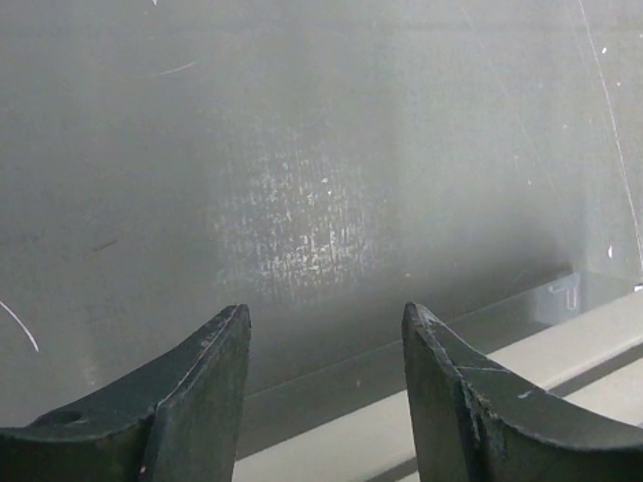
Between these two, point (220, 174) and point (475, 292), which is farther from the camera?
point (475, 292)

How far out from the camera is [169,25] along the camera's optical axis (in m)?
0.171

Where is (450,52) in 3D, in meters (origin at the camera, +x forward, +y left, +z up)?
(0.224, -0.054, 0.078)

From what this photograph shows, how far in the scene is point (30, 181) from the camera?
16.0 centimetres

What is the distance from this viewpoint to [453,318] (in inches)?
9.76

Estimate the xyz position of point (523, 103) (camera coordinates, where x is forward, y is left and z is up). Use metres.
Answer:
(0.247, -0.093, 0.063)

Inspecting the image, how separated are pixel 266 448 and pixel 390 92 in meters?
0.149

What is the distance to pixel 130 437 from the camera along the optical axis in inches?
2.48

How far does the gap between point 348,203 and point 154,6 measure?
9.7cm

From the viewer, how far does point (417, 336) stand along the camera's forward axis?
4.89 inches

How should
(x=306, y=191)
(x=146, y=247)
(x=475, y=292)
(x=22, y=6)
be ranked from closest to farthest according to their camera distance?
(x=22, y=6) < (x=146, y=247) < (x=306, y=191) < (x=475, y=292)

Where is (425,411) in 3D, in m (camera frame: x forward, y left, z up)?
(0.113, -0.022, -0.036)

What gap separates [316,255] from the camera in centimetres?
20.9

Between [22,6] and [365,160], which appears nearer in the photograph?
[22,6]

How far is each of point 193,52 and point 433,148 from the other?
4.16 inches

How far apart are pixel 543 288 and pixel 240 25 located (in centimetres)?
19.5

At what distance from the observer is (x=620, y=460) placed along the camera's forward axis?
0.043 metres

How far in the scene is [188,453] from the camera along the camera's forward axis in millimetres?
87

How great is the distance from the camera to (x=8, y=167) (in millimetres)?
157

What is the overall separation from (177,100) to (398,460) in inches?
5.50

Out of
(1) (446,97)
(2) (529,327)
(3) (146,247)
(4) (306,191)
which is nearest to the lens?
(3) (146,247)

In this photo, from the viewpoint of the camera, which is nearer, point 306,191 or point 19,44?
point 19,44

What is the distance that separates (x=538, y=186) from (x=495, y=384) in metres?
0.194
